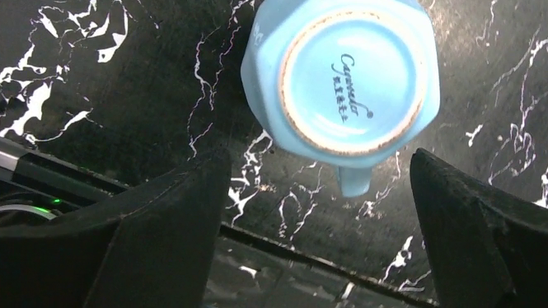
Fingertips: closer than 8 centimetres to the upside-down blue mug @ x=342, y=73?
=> Yes
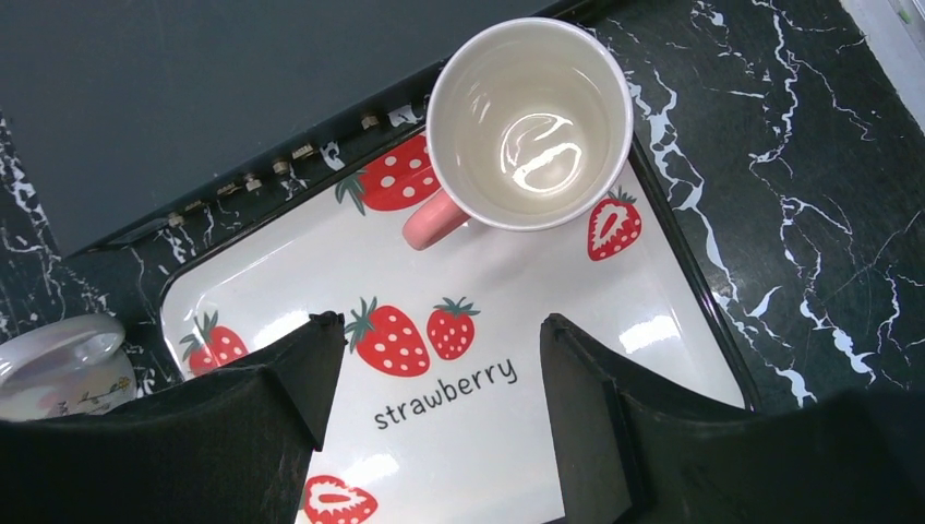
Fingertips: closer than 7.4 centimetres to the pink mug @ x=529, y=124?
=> No
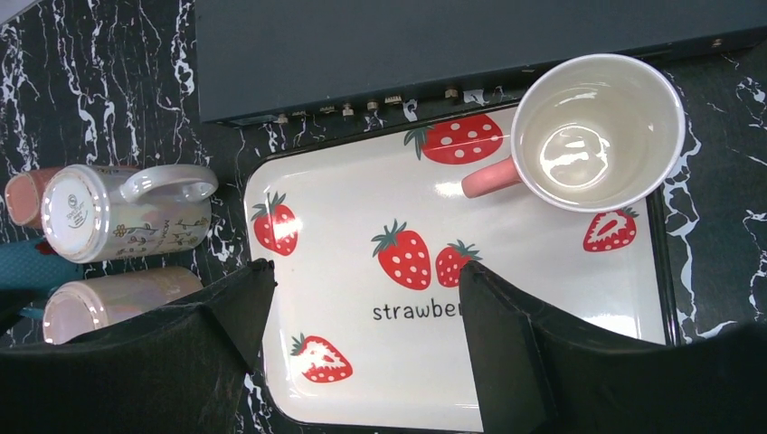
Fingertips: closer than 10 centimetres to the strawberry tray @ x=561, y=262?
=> No
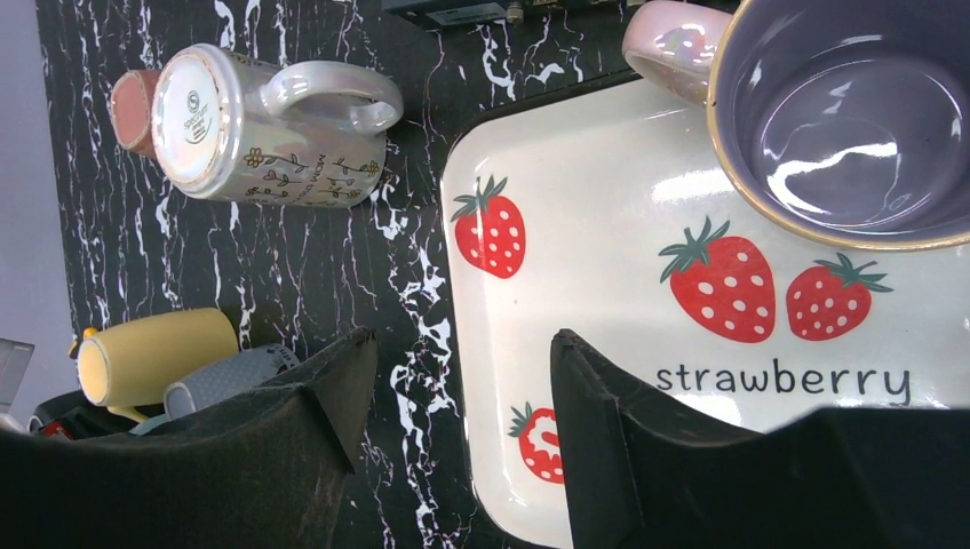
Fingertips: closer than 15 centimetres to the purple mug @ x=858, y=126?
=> No
